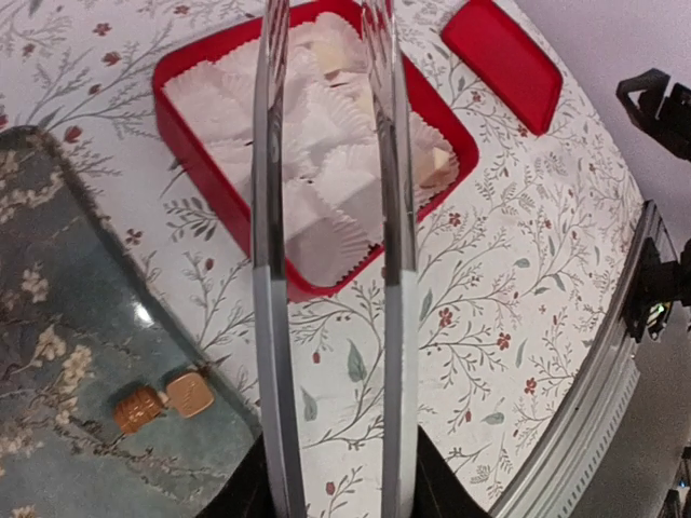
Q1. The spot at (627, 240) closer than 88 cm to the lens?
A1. yes

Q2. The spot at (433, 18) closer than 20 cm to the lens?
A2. no

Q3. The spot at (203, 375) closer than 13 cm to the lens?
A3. no

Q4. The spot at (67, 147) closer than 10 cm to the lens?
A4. no

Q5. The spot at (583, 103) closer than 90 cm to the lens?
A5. yes

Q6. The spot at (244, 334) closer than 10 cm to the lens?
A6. no

